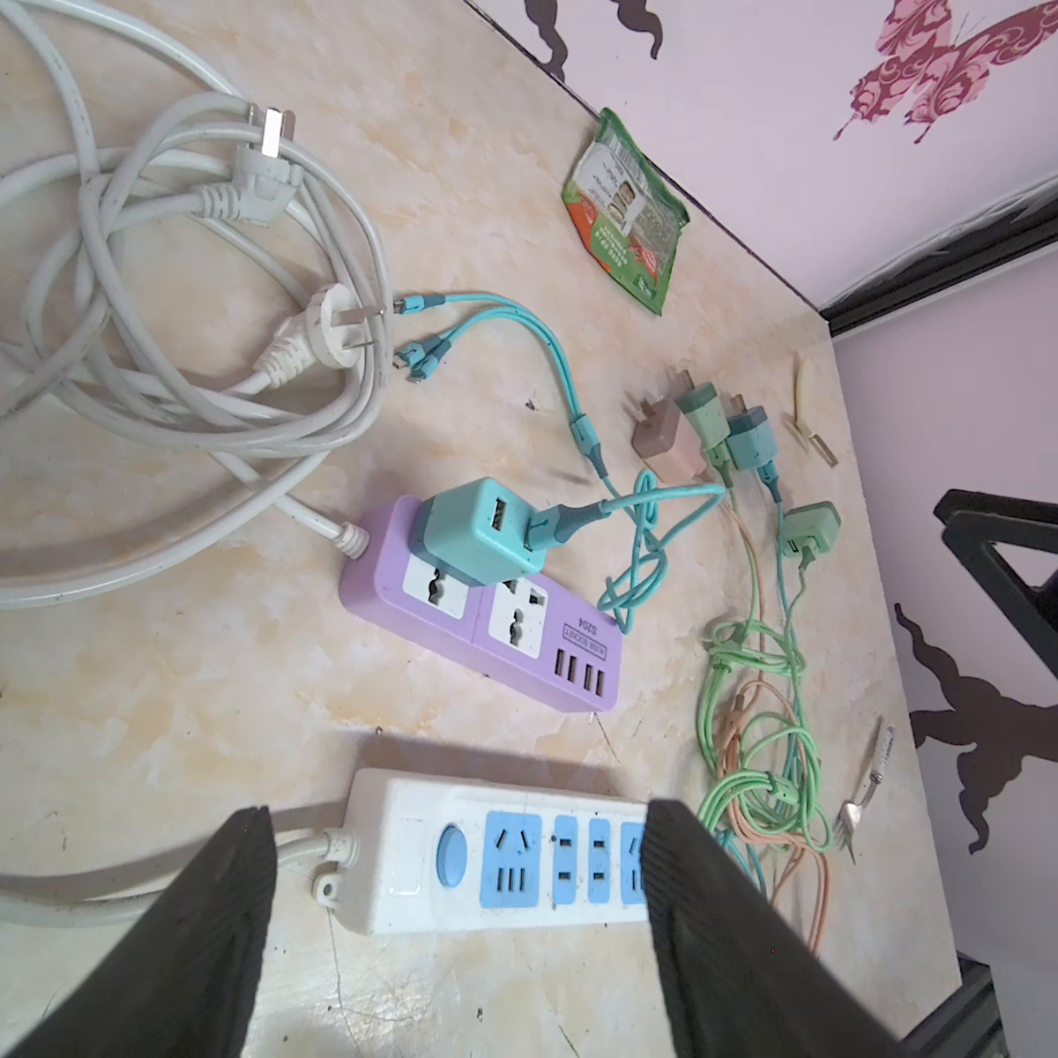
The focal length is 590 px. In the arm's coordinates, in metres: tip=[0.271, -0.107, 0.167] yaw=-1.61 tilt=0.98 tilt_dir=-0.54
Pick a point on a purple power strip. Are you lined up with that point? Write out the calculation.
Purple power strip: at (377, 587)
Going straight down, the gripper lands at: (191, 785)
Gap right in the image ≈ 0.055 m
Gap up in the image ≈ 0.069 m
Image right, in the arm's axes = (cos(yaw), sin(yaw)) = (cos(-1.61), sin(-1.61)) = (-0.039, -0.999)
Image up, in the arm's axes = (-sin(yaw), cos(yaw)) = (0.999, -0.039)
Move = gap right · image right + gap up · image up = 0.055 · (-0.039, -0.999) + 0.069 · (0.999, -0.039) = (0.067, -0.058) m
Target = tip + move = (0.271, -0.107) + (0.067, -0.058) = (0.338, -0.165) m
Length of the move = √(0.067² + (-0.058)²) = 0.089 m
Lined up (within 0.02 m)? 0.089 ≥ 0.02, so no
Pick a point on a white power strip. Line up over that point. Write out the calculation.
White power strip: at (404, 856)
Going straight down, the gripper lands at: (191, 785)
Gap right in the image ≈ 0.073 m
Gap up in the image ≈ -0.024 m
Image right, in the arm's axes = (cos(yaw), sin(yaw)) = (cos(-1.61), sin(-1.61)) = (-0.039, -0.999)
Image up, in the arm's axes = (-sin(yaw), cos(yaw)) = (0.999, -0.039)
Move = gap right · image right + gap up · image up = 0.073 · (-0.039, -0.999) + (-0.024) · (0.999, -0.039) = (-0.027, -0.072) m
Target = tip + move = (0.271, -0.107) + (-0.027, -0.072) = (0.244, -0.179) m
Length of the move = √((-0.027)² + (-0.072)²) = 0.077 m
Lined up before moving (within 0.02 m)? 0.077 ≥ 0.02, so no
